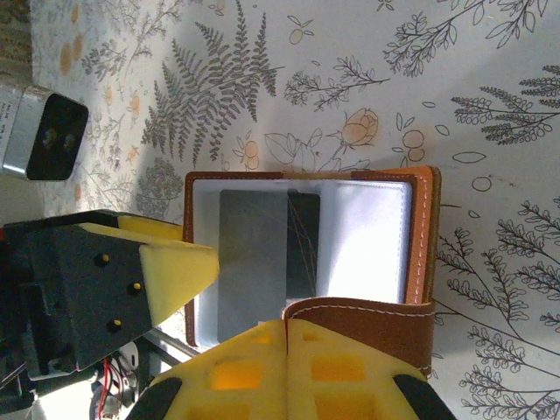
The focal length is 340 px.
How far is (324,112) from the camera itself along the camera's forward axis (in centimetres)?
17.2

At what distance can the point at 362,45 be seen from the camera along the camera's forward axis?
0.16 meters

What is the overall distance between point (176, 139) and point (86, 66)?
20.1cm

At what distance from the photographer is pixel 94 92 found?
35.6cm

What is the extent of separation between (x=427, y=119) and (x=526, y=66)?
36 mm

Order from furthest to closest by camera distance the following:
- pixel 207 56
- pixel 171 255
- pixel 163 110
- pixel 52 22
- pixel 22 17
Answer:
1. pixel 22 17
2. pixel 52 22
3. pixel 163 110
4. pixel 207 56
5. pixel 171 255

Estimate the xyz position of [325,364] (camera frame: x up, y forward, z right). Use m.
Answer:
(-0.033, 0.072, 0.009)

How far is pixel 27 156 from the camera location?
0.485ft

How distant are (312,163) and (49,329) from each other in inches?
5.64

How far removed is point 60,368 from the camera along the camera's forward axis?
14.4 cm

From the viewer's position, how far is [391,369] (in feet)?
0.21

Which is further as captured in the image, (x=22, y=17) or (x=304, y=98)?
(x=22, y=17)

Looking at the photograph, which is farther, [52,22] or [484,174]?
[52,22]

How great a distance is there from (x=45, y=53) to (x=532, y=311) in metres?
0.59

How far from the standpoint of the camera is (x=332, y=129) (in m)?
0.17

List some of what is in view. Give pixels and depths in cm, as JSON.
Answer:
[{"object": "dark grey rectangle", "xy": [254, 254], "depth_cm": 17.6}]

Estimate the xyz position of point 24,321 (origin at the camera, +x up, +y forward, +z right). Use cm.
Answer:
(-4.7, 14.0, -10.7)

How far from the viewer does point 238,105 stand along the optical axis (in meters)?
0.21
